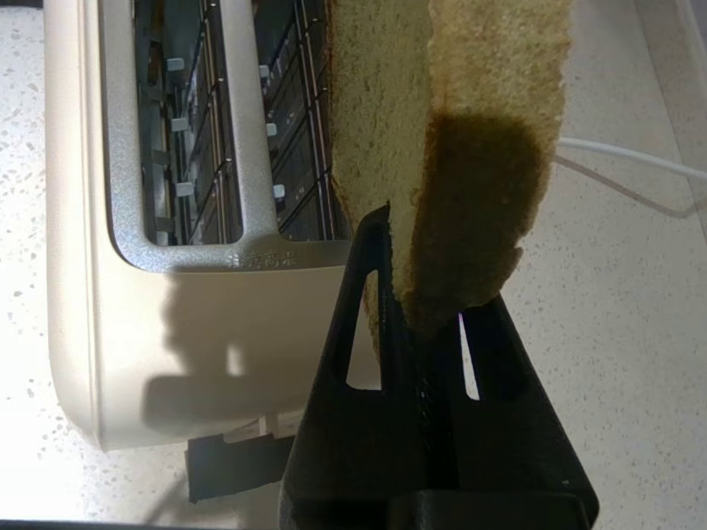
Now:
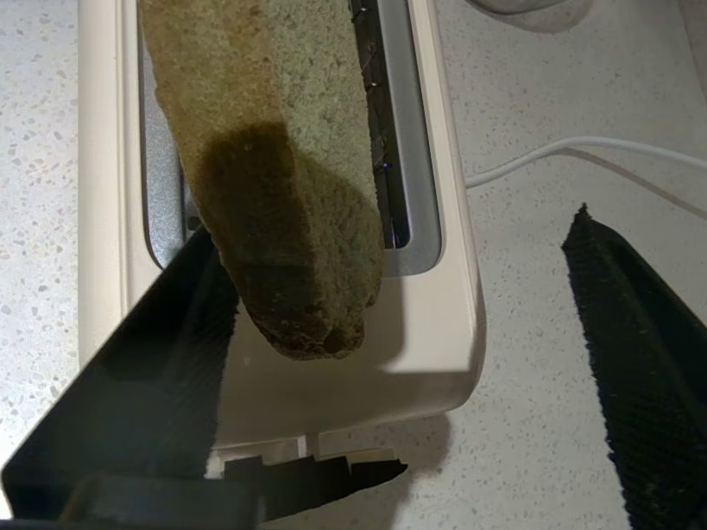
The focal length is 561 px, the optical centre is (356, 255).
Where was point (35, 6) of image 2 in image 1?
[7, 22]
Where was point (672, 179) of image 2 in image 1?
[633, 177]
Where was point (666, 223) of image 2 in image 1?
[628, 219]
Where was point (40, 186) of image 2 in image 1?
[13, 196]
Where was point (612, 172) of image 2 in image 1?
[574, 171]
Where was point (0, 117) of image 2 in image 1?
out of view
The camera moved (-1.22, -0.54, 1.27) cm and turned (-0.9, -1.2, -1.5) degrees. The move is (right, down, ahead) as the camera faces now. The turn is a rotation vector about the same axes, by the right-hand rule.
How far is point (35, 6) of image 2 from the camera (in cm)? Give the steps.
In image 1: (7, 22)
Lens distortion: small
Corrected for the turn = (7, 22) rotated by (0.9, 1.2, 1.5) degrees = (27, 6)
Parallax in x = 27 − 35 = -8 px, too small to triangulate
Depth ≈ 30.3 cm
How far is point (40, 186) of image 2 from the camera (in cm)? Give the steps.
In image 1: (13, 196)
Lens distortion: small
Corrected for the turn = (13, 196) rotated by (0.9, 1.2, 1.5) degrees = (30, 179)
Parallax in x = 30 − 40 = -10 px
Pixels from centre = 30 − 356 = -326 px
Depth = (focal length × move right − pixels from centre × move ahead) / parallax = (561 × (-1.22) − (-326) × 1.27) / (-10) = (-684.42 − (-414.02)) / (-10) = -270.4 / (-10) = 27.0 cm
